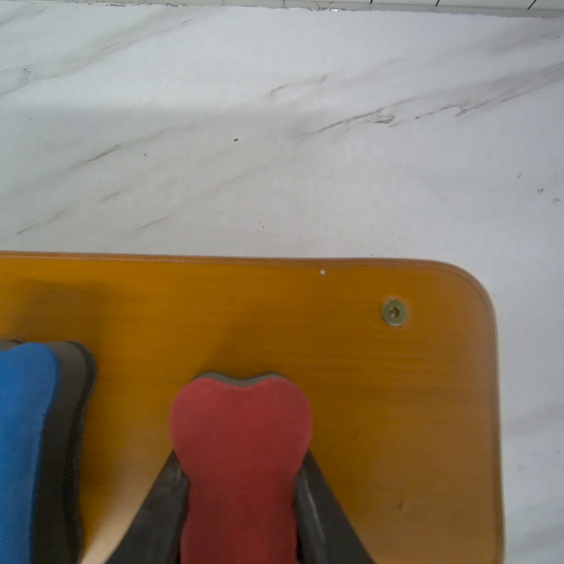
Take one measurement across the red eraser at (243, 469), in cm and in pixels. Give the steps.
Actual span ≈ 2.9 cm
Edge pixels: (183, 469), (299, 469)
Apparent span = 299 - 183 = 116 px
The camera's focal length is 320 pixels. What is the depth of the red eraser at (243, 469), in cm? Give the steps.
Depth = focal length * actual span / apparent span = 320 * 2.9 / 116 = 8.0 cm
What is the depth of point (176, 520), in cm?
6.6
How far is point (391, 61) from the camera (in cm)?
26.7
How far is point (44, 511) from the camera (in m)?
0.087
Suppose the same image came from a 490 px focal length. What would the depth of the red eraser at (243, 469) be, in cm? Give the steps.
Depth = focal length * actual span / apparent span = 490 * 2.9 / 116 = 12.2 cm
